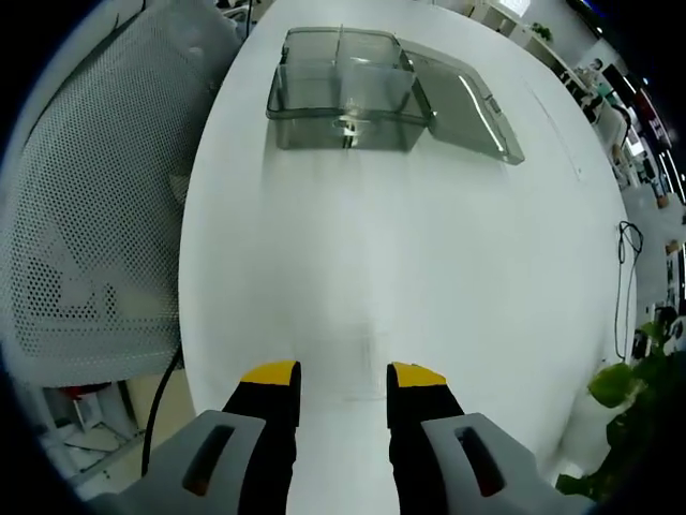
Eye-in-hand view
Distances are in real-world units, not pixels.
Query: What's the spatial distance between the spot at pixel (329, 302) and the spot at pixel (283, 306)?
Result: Approximately 3.1 cm.
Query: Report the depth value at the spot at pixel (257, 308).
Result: Roughly 14.3 cm.
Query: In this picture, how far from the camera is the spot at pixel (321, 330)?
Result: 14.5 cm, roughly.
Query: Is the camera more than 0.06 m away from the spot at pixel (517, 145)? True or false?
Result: true
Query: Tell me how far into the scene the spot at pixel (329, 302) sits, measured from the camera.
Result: Roughly 14.8 cm.
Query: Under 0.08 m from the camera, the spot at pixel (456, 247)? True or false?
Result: false
